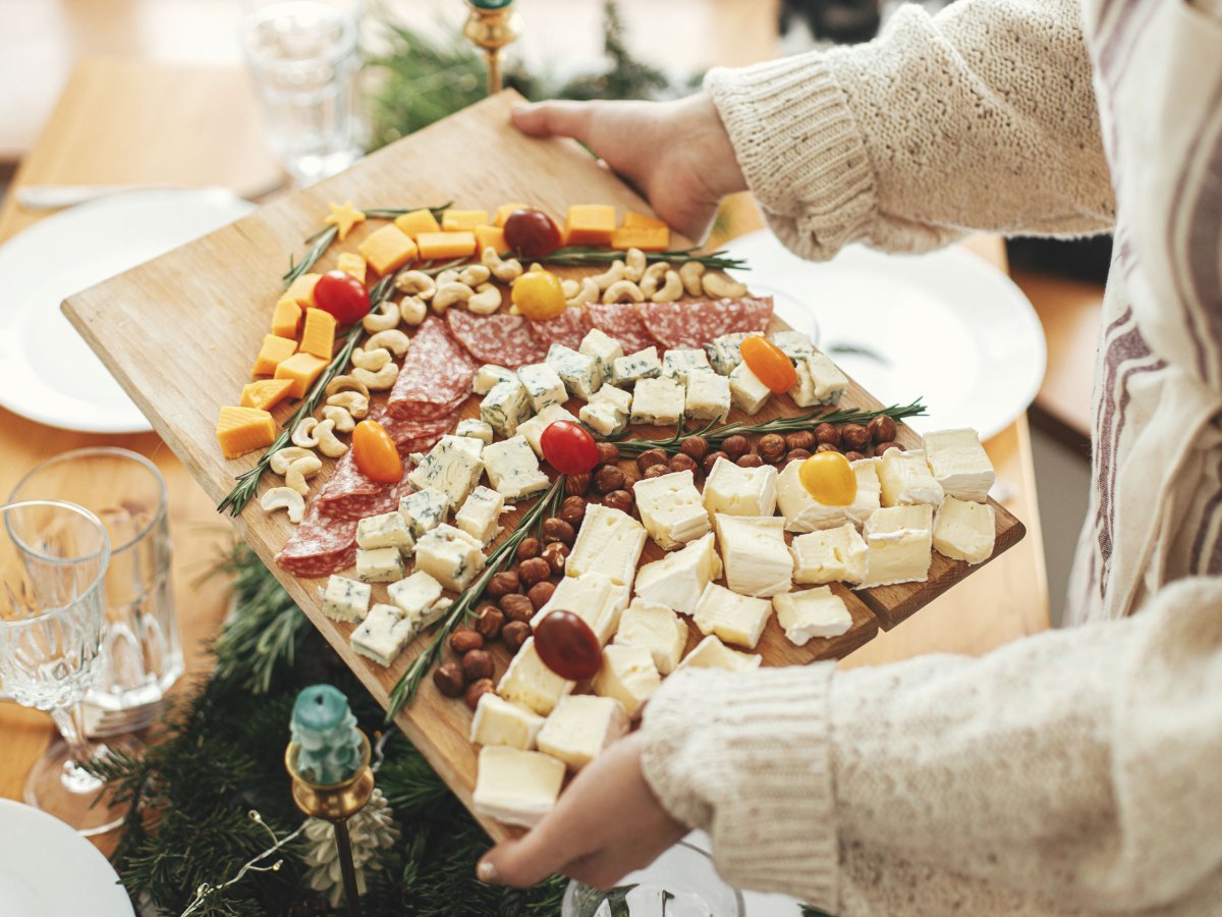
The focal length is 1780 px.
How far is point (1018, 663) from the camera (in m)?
0.648
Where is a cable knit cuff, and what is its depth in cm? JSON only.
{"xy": [752, 774], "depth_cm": 65.9}
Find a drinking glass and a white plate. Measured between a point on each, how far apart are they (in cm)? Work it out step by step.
Drinking glass: at (124, 580), depth ≈ 85.3 cm
White plate: at (912, 328), depth ≈ 107.0 cm
Difference in the image plane ≈ 43.7 cm
Depth difference = 107.0 - 85.3 = 21.7 cm
Total distance = √(difference in the image plane² + depth difference²) = √(43.7² + 21.7²) = 48.8 cm
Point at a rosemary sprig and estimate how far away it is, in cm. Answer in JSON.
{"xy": [769, 426], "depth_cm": 83.6}
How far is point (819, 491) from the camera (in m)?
0.794
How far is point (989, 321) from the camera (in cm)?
106.9
